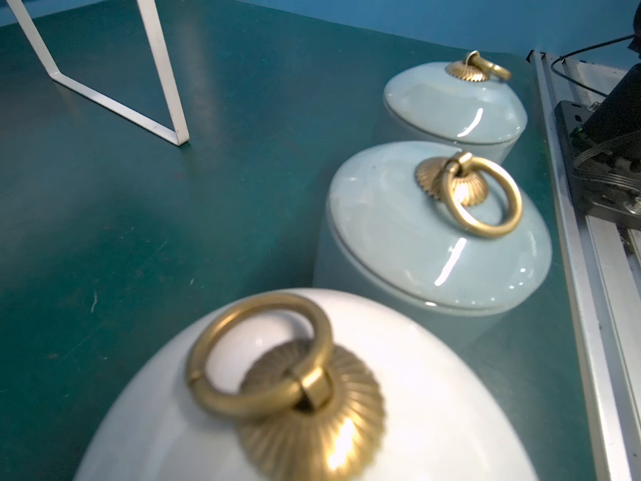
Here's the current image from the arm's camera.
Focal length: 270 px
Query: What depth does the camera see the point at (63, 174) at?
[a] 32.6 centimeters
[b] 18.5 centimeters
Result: [b]
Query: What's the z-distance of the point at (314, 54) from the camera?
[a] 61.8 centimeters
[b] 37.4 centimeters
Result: [b]
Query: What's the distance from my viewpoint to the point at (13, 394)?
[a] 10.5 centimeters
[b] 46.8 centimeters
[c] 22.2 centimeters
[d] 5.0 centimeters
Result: [a]
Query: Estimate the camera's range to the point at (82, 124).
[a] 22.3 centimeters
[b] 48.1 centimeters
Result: [a]
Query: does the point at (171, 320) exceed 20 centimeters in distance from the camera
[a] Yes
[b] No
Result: [b]
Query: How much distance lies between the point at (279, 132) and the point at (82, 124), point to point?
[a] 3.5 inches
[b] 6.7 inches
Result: [b]
